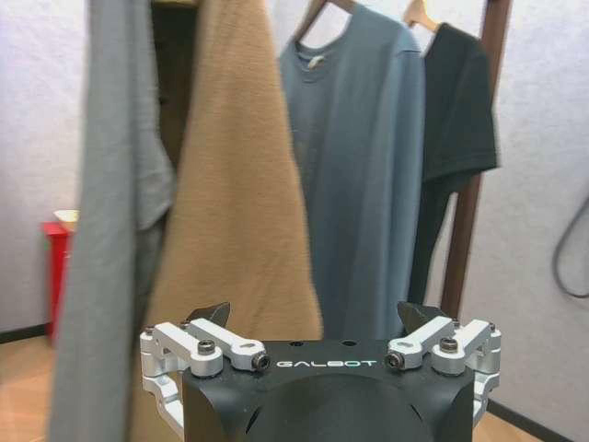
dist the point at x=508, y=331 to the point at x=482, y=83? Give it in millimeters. approx. 943 mm
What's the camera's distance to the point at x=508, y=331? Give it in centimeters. approx. 121 cm
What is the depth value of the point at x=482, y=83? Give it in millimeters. approx. 592 mm
